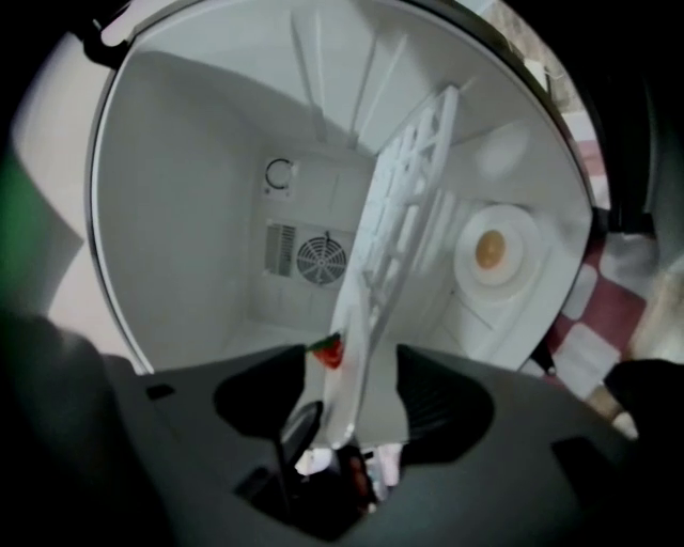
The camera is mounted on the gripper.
Operator: Please compute the straight-line distance between the brown egg @ (x=493, y=254) and the fan vent @ (x=321, y=259).
Robot: 256 mm.
Operator: Set the gripper width for the fan vent @ (x=321, y=259): how wide is it?
Robot: 79 mm.
Operator: I want to know how far the fan vent @ (x=321, y=259) is from the camera.
Robot: 253 mm.
